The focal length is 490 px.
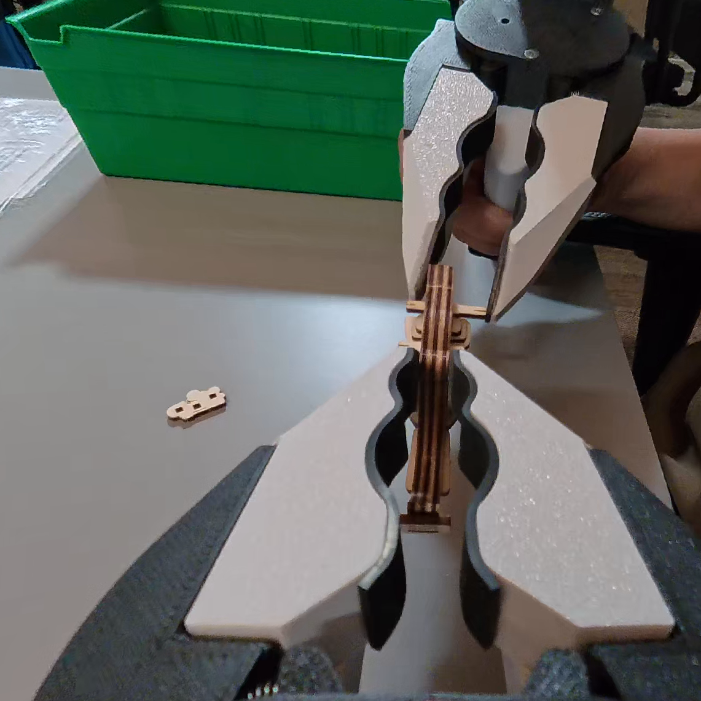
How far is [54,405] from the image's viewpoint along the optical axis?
0.888 ft

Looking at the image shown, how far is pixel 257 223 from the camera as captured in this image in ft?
1.30

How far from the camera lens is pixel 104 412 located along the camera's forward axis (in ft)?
0.87

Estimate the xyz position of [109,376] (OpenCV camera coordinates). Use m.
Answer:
(-0.119, 0.016, 0.284)

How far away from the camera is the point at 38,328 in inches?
12.43

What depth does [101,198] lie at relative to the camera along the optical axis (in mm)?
426

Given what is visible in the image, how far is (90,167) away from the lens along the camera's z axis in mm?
466

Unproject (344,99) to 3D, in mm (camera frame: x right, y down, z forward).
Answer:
(2, -171, 369)

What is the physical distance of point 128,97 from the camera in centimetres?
40.0

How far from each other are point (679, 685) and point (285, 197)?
1.376 feet

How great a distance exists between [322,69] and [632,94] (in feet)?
0.75

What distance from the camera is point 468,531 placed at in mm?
73

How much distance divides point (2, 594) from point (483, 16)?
0.29 m

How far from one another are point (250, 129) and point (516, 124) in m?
0.24

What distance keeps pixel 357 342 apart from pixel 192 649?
9.32 inches

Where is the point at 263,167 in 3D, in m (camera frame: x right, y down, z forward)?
(-0.060, -0.139, 0.422)

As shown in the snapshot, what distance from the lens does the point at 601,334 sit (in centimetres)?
28.9
